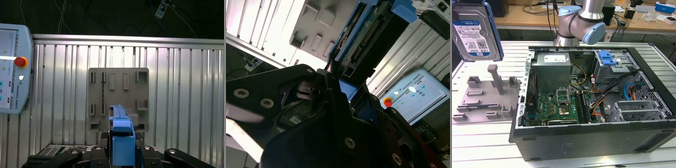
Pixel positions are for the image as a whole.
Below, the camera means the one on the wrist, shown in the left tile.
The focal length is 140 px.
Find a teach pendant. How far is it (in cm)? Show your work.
Location: (10, 70)
Endpoints: (17, 25), (17, 114)
Apparent span = 114 - 25 = 89 px
Real span ≈ 29.5 cm
Depth = focal length * real span / apparent span = 140 * 29.5 / 89 = 46.4 cm
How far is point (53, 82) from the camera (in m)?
0.490
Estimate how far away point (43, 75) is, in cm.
49.2
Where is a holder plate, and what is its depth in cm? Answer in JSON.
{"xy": [118, 98], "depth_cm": 47.7}
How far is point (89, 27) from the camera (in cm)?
134.7
